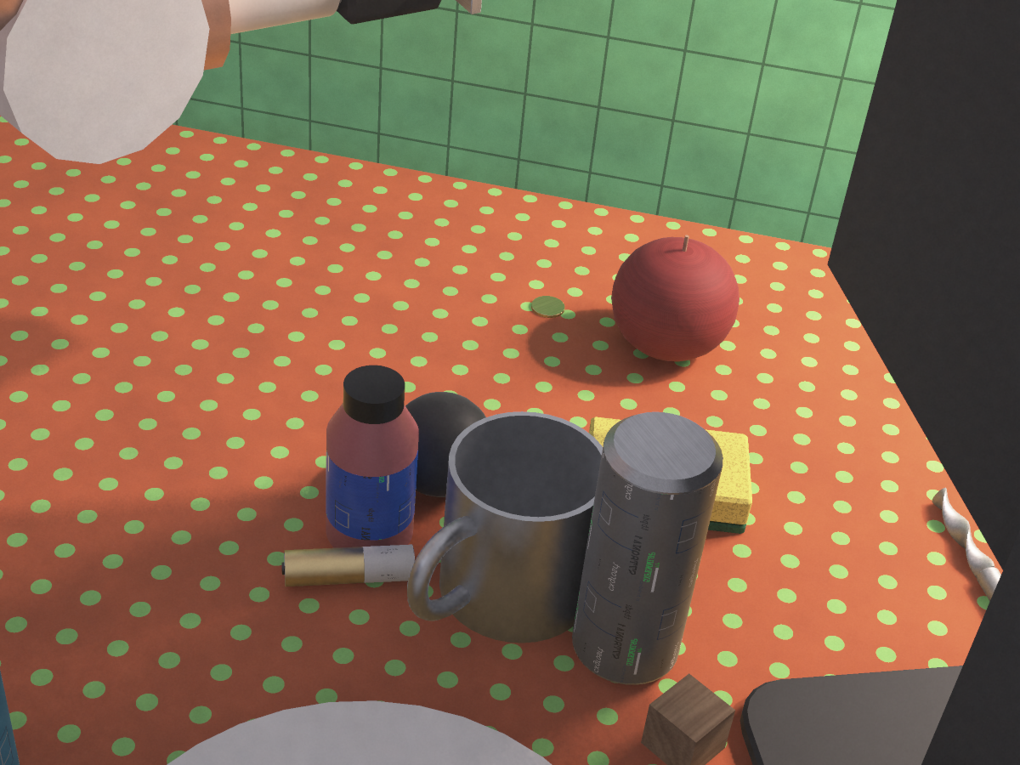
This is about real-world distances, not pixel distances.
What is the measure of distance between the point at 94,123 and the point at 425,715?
0.296 metres

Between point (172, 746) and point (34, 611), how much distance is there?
0.110m

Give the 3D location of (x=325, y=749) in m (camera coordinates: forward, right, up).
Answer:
(0.645, -0.082, -0.162)

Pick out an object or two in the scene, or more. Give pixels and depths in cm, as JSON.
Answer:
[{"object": "can", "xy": [644, 545], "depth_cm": 64.2}, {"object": "battery", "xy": [348, 565], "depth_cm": 73.0}]

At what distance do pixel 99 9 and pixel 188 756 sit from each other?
31.6 centimetres

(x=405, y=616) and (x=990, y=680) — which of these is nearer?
(x=990, y=680)

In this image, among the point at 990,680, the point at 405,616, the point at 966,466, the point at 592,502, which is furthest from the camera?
the point at 405,616

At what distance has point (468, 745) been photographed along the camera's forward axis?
0.649 metres

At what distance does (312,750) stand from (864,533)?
1.094ft

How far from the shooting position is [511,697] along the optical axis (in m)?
0.694

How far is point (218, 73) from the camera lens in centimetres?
115.3

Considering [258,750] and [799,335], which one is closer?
[258,750]

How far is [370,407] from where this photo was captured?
70.2 centimetres

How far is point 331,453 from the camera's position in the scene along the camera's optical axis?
0.724m

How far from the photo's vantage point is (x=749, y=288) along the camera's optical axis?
0.980 meters

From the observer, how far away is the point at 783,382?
0.903m

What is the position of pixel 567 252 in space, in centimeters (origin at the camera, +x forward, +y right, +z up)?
(99.7, 3.9, 8.9)

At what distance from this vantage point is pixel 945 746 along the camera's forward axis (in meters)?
0.600
